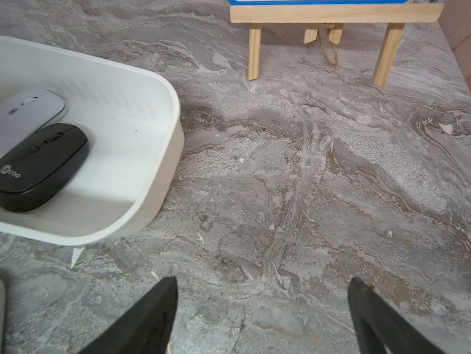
From the hand's current position, the white mouse near (35,108) is to the left.
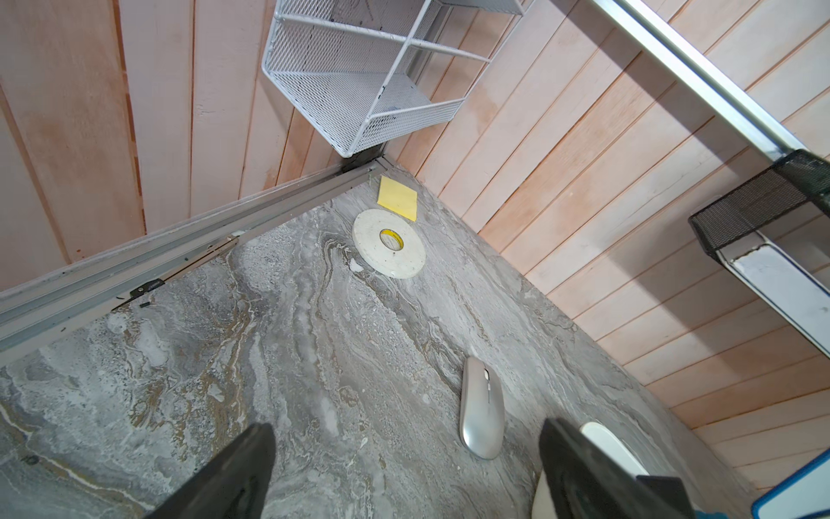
From the hand's current position, the silver-grey mouse near (482,398) is to the right.
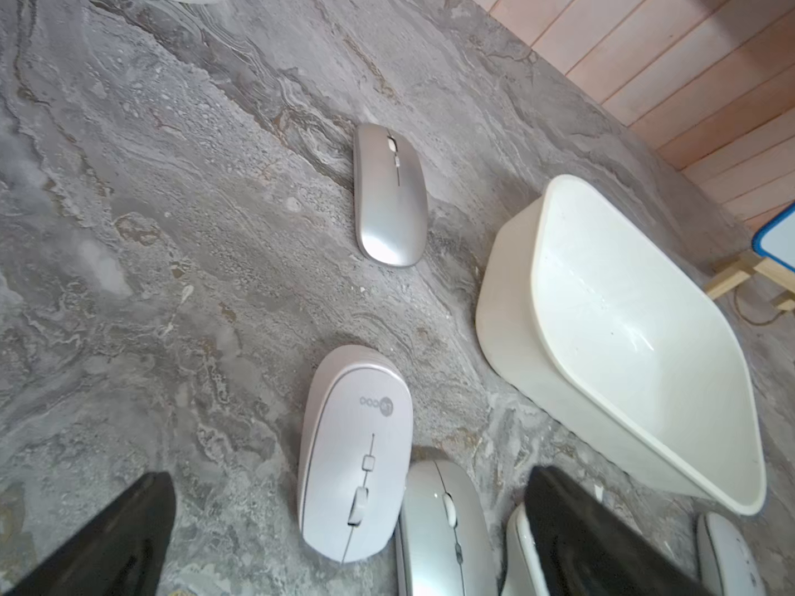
From the hand's current position, the silver-and-white mouse near (443,538) is to the right.
